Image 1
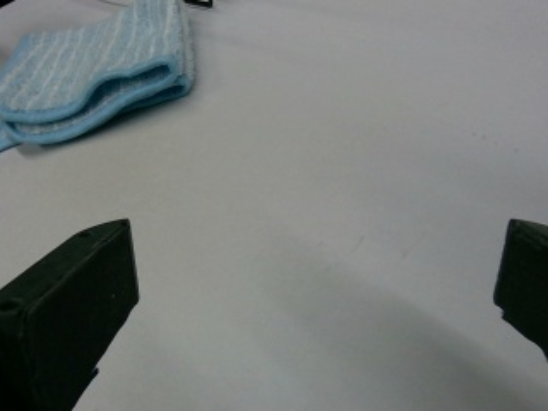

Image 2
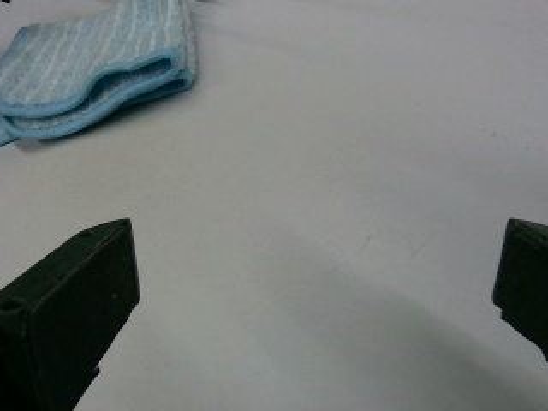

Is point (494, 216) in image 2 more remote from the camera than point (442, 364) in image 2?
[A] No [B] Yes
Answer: B
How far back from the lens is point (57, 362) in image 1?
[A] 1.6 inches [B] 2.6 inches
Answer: B
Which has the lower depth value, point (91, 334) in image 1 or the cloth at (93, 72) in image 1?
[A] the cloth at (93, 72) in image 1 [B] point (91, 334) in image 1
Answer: B
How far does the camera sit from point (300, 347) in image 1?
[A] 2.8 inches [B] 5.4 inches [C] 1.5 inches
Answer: B
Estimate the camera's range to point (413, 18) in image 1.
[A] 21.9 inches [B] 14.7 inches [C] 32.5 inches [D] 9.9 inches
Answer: D
